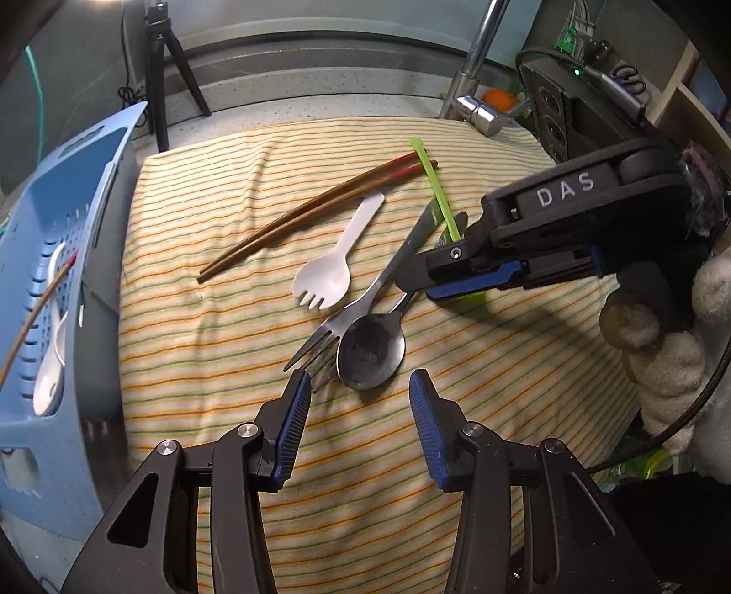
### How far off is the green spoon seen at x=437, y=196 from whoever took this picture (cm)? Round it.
20 centimeters.

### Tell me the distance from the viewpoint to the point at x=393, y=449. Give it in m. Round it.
0.13 meters.

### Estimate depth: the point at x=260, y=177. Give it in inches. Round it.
8 inches.

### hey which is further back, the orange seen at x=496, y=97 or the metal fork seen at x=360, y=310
The orange.

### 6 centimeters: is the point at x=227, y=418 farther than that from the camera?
Yes.

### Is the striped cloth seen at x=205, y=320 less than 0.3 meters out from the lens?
Yes.

